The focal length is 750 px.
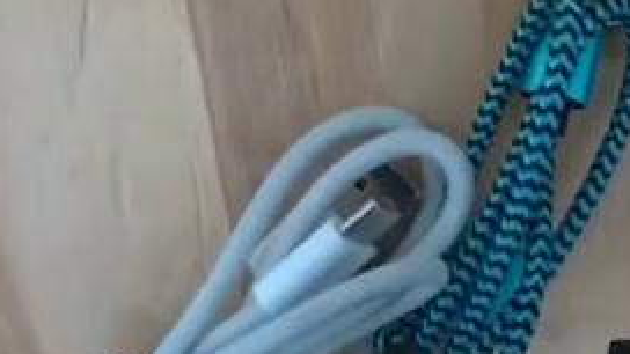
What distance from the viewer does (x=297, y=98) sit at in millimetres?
121

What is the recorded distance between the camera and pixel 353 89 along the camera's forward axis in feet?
0.39

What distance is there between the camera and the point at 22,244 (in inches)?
5.07

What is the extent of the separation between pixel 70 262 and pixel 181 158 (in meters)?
0.03

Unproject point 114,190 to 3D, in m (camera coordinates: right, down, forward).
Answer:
(-0.031, 0.002, 0.126)

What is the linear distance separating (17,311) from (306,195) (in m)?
0.05

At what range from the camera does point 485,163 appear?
115 mm

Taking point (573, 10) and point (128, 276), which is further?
point (128, 276)

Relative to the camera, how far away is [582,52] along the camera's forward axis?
10.6cm

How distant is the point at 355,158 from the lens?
113 millimetres

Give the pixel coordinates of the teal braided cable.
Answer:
(513, 227)

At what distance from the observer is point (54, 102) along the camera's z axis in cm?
12.4

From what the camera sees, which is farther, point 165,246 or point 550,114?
point 165,246

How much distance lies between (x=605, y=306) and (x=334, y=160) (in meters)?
0.05

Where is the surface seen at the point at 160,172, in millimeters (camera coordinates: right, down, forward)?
(-24, 0, 125)

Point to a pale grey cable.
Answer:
[265,332]

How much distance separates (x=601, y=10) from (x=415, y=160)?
0.04 metres

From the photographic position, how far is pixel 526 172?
0.349 ft
